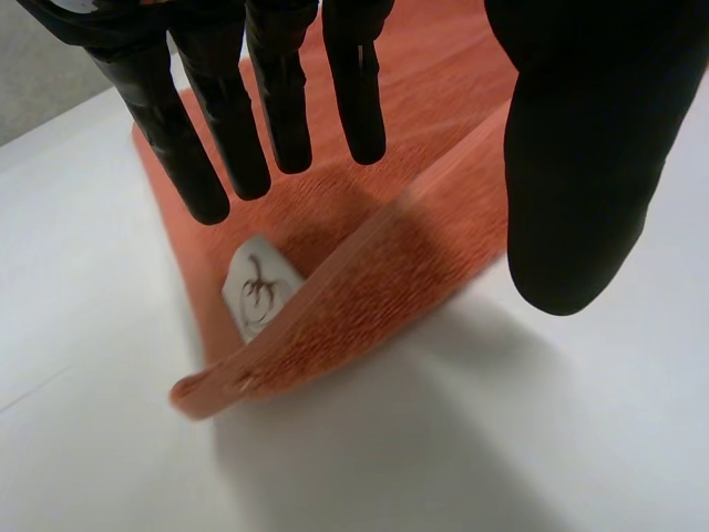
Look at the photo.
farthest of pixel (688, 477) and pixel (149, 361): Pixel (149, 361).
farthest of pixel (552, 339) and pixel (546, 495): Pixel (552, 339).
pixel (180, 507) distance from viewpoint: 14.4 cm.
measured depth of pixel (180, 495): 14.7 cm.
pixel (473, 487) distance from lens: 12.7 cm.
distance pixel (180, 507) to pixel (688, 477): 15.3 cm.
